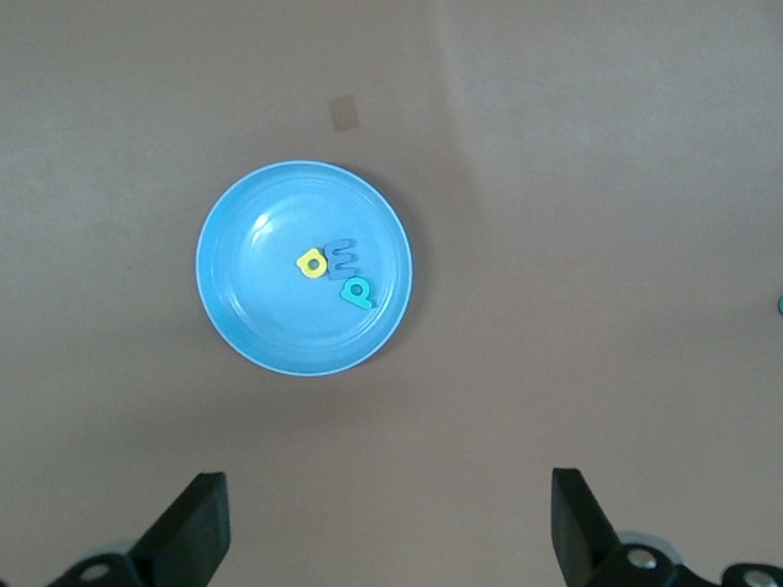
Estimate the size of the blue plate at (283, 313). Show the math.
Physical size ≈ 19.9 cm
Edge pixels: (304, 161), (304, 375)
Apparent size = 375 - 161 = 214 px
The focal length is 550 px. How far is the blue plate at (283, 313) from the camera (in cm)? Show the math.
Distance from the camera = focal length * physical size / apparent size = 550 * 19.9 / 214 = 51.1 cm
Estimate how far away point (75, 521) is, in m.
0.56
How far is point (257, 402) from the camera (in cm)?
54.3
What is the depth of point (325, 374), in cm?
51.2
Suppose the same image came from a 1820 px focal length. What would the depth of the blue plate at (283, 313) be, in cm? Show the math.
Distance from the camera = focal length * physical size / apparent size = 1820 * 19.9 / 214 = 169.2 cm
